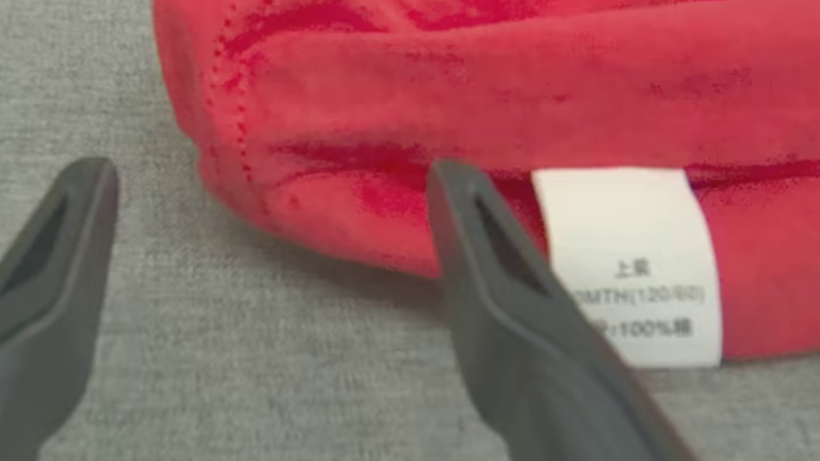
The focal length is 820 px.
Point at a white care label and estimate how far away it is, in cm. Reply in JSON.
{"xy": [627, 232], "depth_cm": 12.3}
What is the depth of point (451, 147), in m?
0.130
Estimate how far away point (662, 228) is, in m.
0.124
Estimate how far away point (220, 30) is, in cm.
12.6
